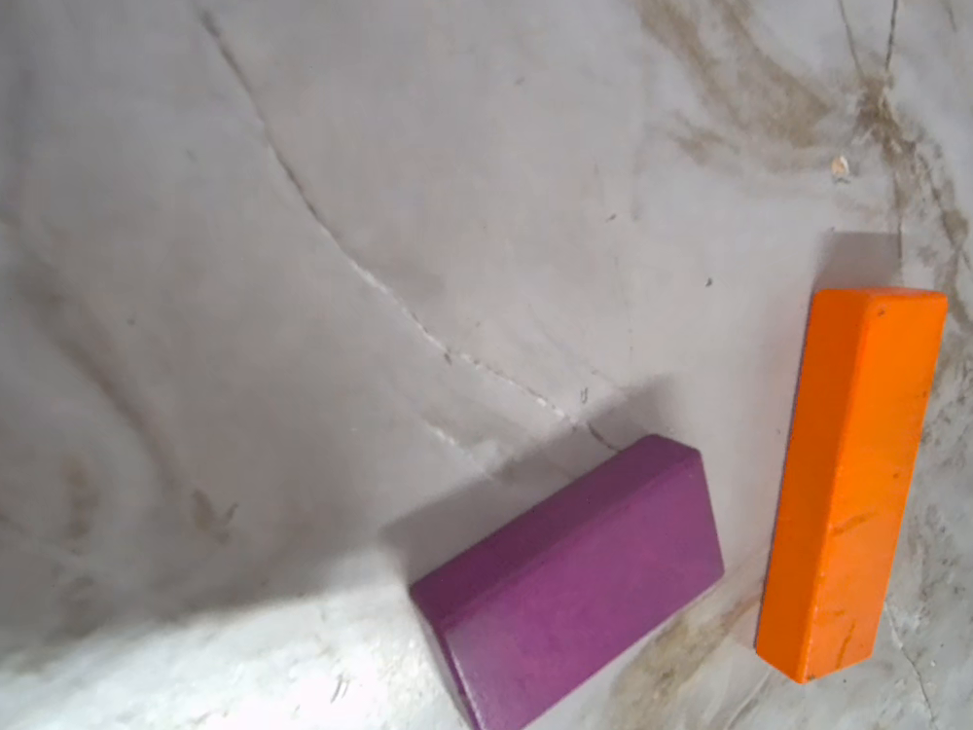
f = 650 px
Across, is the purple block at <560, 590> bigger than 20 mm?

Yep

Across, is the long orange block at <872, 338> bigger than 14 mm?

Yep

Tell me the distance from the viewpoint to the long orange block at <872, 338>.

138 mm

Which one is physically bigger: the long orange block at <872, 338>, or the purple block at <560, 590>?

The long orange block

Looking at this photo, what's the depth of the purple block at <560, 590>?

117 mm

